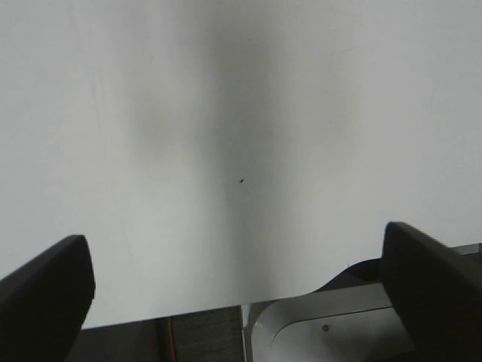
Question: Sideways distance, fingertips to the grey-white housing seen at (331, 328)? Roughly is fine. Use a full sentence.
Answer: For the fingers to line up with the grey-white housing seen at (331, 328), the hand should shift 0.08 metres right.

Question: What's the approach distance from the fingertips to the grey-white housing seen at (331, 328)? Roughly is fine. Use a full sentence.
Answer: Measured along the approach axis, the fingertips are short of the grey-white housing seen at (331, 328) by 0.16 metres.

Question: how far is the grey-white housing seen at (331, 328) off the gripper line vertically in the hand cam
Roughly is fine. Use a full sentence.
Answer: According to the wrist camera, the grey-white housing seen at (331, 328) sits relative to the claw's center line at 0.18 metres down.

